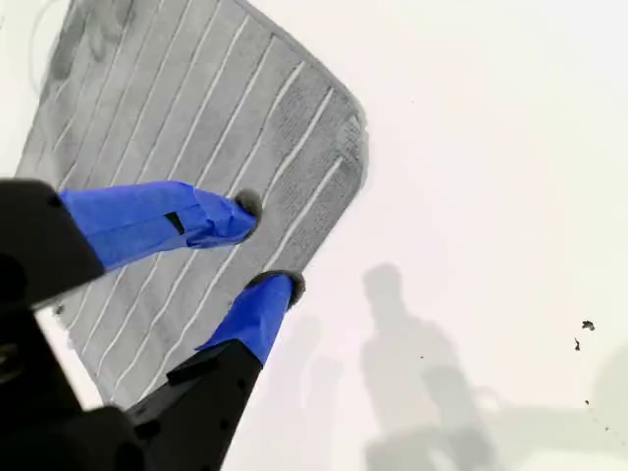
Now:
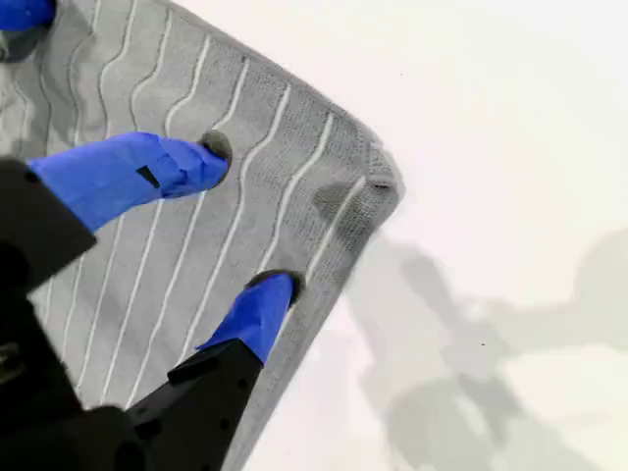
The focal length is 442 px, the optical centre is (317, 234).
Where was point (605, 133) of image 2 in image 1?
[597, 239]
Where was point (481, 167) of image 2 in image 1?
[477, 237]
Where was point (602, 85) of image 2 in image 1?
[605, 195]
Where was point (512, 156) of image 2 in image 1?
[508, 235]
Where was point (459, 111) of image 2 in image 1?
[471, 182]
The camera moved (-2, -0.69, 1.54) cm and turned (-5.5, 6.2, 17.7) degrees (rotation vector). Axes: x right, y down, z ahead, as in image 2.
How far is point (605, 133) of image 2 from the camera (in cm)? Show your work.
Match in image 1: (597, 239)
Lens distortion: small
Without the rotation = (597, 239) rotated by (5.5, -6.2, -17.7) degrees = (520, 124)
Parallax in x = 520 − 605 = -85 px
Pixels from centre = 520 − 317 = 203 px
Depth = (focal length × move right − pixels from centre × move ahead) ÷ parallax = (442 × (-2) − 203 × 1.54) ÷ (-85) = (-884 − 312.62) ÷ (-85) = -1196.62 ÷ (-85) = 14.1 cm
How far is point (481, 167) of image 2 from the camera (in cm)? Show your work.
Match in image 1: (477, 237)
Lens distortion: small
Without the rotation = (477, 237) rotated by (5.5, -6.2, -17.7) degrees = (414, 155)
Parallax in x = 414 − 481 = -67 px
Pixels from centre = 414 − 317 = 97 px
Depth = (focal length × move right − pixels from centre × move ahead) ÷ parallax = (442 × (-2) − 97 × 1.54) ÷ (-67) = (-884 − 149.38) ÷ (-67) = -1033.38 ÷ (-67) = 15.4 cm
